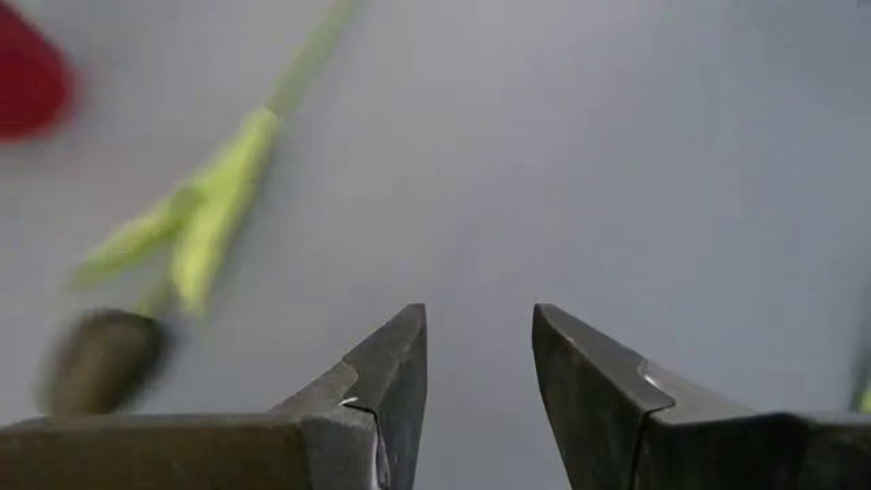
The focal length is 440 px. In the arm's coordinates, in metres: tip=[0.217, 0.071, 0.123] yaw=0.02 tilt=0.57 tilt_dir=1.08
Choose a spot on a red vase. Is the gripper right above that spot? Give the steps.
Red vase: pixel (34, 75)
Where the gripper would land: (387, 318)
Gap right in the picture ~ -0.150 m
Gap up in the picture ~ 0.096 m
Picture right, in the arm's axes = (cos(yaw), sin(yaw)) = (cos(0.02), sin(0.02)) = (1.000, 0.020)
Picture up, in the arm's axes = (-sin(yaw), cos(yaw)) = (-0.020, 1.000)
Move = gap right * picture right + gap up * picture up = -0.150 * (1.000, 0.020) + 0.096 * (-0.020, 1.000) = (-0.152, 0.093) m
Target = tip + move = (0.217, 0.071) + (-0.152, 0.093) = (0.065, 0.164) m
Length of the move = sqrt((-0.152)**2 + 0.093**2) = 0.178 m
Lined up (within 0.02 m)? 0.178 >= 0.02, so no
